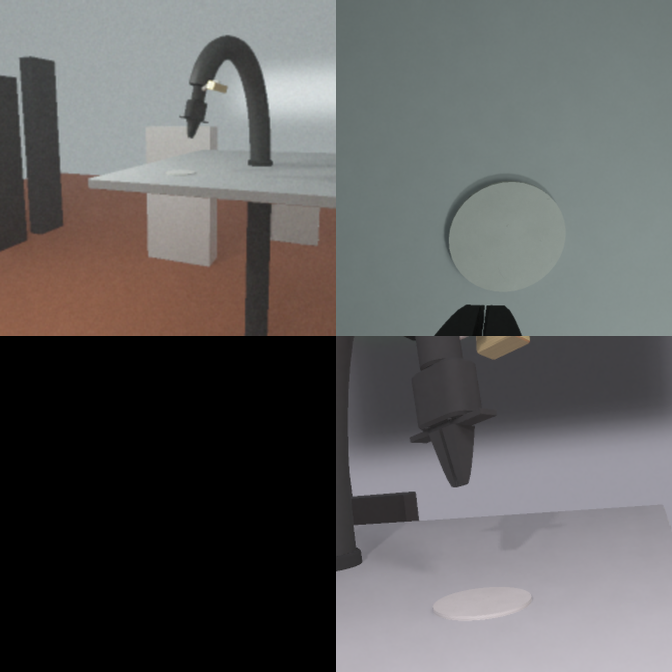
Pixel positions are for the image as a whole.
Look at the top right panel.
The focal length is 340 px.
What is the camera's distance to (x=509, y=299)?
29.1 cm

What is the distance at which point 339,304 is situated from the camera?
269 mm

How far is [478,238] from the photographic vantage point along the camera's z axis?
270mm

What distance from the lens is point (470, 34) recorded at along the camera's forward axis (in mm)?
239

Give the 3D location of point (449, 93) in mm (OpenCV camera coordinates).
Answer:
(-39, -53, 246)

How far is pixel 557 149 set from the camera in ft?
0.877

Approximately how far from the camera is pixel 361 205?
0.254 meters

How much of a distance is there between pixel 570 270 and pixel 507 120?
0.463 feet

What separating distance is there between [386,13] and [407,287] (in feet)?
0.666

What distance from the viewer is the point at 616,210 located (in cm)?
28.7

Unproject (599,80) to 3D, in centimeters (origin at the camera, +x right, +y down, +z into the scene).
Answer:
(7.3, -6.7, 26.0)

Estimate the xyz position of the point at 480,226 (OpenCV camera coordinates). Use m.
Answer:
(-0.018, 0.046, 0.268)

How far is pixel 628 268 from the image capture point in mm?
302

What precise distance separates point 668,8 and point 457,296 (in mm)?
278

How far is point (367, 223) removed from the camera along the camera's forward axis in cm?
25.8
